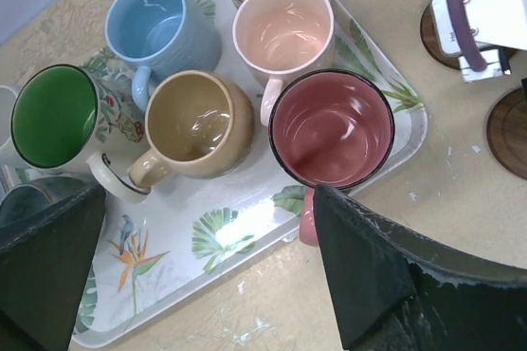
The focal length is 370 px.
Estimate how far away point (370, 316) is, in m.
0.091
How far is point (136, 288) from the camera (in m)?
0.407
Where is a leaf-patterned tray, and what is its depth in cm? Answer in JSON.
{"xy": [165, 246], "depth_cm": 40.5}
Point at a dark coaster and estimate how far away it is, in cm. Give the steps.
Position in the image: (506, 122)
Edge pixels: (506, 95), (506, 168)
Apparent size = 168 − 95 = 73 px
True size ≈ 6.7 cm
Depth = focal length × true size / apparent size = 370 × 6.7 / 73 = 34.0 cm
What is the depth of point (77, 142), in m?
0.412
